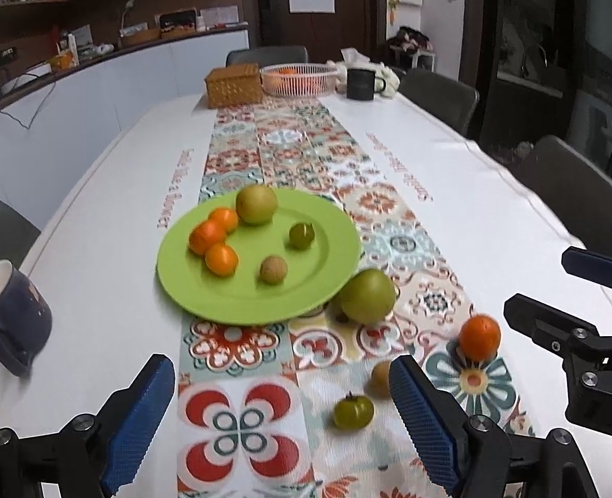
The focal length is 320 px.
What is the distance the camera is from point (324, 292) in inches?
11.19

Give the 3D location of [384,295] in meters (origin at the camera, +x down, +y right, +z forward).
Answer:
(0.038, 0.065, 0.256)

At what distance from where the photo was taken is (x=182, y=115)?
816mm

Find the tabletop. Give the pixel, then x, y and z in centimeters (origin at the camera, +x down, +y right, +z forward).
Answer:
(104, 244), at (-1.1, -27.5, 37.3)

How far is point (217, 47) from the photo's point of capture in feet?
5.099

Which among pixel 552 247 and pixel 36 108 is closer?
pixel 552 247

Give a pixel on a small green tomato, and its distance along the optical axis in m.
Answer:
(300,236), 0.338 m

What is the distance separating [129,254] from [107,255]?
0.037 meters

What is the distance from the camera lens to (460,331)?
272 millimetres

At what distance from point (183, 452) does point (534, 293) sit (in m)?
0.397

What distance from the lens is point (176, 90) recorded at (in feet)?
5.437

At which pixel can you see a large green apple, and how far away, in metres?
[367,297], 0.254 metres

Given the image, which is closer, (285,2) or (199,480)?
(199,480)

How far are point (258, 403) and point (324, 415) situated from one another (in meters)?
0.051

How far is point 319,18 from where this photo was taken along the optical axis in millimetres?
1903

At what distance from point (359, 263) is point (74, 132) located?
4.942ft

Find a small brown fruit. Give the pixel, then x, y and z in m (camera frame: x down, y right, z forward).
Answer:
[275,269], at (0.019, -0.029, 0.299)

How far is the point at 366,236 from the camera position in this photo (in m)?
0.376

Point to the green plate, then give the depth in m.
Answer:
(322, 284), 0.296 m

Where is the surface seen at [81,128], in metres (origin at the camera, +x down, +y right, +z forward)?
(-0.626, -1.085, 1.202)

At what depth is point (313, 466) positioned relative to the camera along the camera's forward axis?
0.606 feet

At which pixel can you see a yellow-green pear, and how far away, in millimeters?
(257, 204), 361 millimeters

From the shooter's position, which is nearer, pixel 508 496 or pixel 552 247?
pixel 508 496
